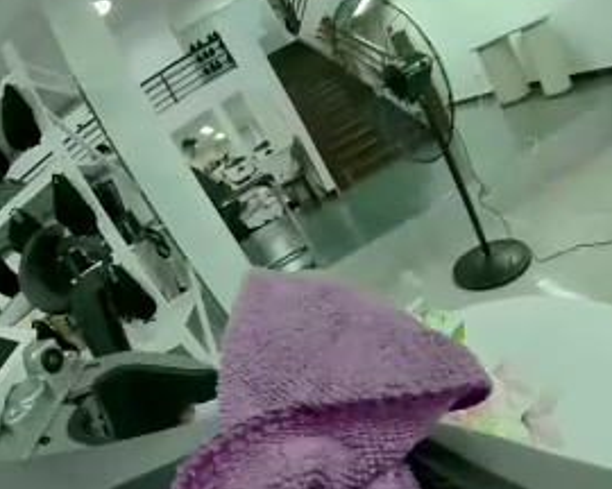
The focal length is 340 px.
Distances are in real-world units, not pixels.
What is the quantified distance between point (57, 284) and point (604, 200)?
2.343m

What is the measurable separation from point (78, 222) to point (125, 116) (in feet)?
2.439

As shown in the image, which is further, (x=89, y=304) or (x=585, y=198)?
(x=585, y=198)

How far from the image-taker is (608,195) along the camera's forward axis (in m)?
1.511

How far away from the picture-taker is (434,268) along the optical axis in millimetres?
1953

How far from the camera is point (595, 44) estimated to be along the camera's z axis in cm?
226.6

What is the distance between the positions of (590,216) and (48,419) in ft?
7.013

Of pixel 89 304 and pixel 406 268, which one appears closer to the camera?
pixel 89 304

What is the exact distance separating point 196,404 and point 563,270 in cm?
164.0

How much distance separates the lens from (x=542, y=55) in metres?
2.589

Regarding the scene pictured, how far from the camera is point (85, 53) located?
5.085ft

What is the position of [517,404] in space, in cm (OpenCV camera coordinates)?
(16.4, 12.6, 22.6)

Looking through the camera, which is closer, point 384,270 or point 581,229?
point 581,229

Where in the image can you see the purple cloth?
[325, 379]

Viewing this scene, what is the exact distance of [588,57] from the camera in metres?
2.422

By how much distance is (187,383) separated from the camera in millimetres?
247

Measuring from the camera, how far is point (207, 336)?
1689 mm

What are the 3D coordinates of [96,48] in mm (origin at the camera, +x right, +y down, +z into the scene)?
(-1153, -1060, 1574)
